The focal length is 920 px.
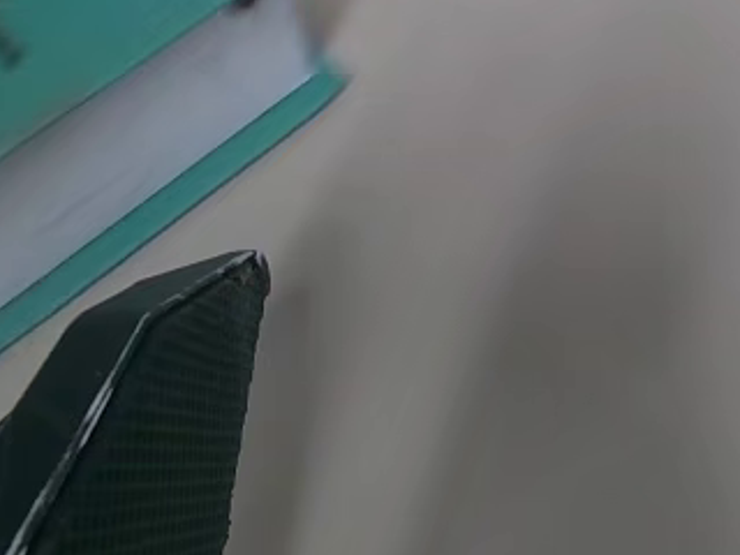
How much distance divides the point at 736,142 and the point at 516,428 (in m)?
0.05

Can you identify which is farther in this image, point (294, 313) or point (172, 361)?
point (294, 313)

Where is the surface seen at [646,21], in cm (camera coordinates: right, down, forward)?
(4.3, -4.0, 13.7)

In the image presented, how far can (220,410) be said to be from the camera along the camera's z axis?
90 millimetres

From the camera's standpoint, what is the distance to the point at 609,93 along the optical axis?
0.437 feet

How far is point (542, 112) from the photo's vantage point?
0.13m

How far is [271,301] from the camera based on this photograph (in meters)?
0.13

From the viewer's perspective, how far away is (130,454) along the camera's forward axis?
72 millimetres

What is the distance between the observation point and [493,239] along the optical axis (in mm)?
127

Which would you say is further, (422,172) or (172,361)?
(422,172)

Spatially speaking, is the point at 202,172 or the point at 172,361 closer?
the point at 172,361

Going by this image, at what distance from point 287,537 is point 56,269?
50 mm

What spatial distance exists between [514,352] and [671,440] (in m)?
0.02

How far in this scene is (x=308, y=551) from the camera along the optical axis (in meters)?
0.11

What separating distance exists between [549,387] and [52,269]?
0.07 meters

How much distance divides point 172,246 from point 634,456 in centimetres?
6.9

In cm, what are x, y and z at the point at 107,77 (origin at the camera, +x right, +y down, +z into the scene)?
(-3.1, -2.4, 11.3)

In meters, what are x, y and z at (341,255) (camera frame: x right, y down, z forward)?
(-0.004, -0.003, 0.130)

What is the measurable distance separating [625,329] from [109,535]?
0.240 feet

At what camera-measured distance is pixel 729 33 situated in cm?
13.4

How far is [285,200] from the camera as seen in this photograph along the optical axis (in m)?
0.13
